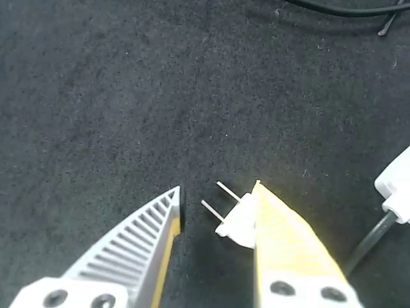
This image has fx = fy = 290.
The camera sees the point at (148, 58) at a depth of 0.17 m.
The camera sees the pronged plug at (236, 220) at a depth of 0.14 m.
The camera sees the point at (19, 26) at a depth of 0.17 m.
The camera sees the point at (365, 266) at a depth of 0.14 m.
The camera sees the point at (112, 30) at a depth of 0.17 m.
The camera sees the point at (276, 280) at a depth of 0.07 m.
